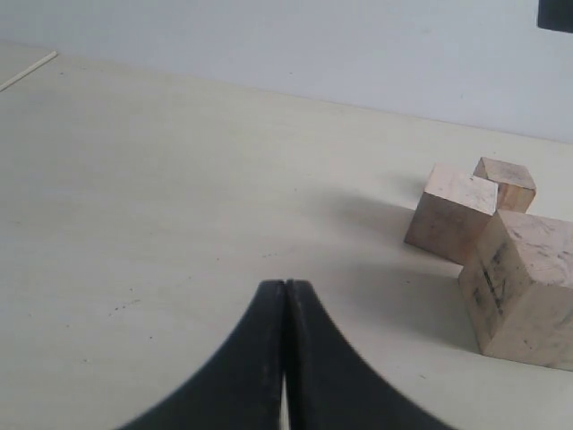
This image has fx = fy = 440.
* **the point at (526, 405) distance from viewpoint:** 291 millimeters.
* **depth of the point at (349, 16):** 605 millimeters.
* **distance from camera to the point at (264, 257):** 378 millimeters.
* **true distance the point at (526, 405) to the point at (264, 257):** 213 millimeters.
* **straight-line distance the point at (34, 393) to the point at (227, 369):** 250 millimeters.
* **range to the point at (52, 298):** 317 millimeters.
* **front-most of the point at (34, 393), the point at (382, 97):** The point at (34, 393).
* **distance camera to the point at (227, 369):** 74 millimeters.
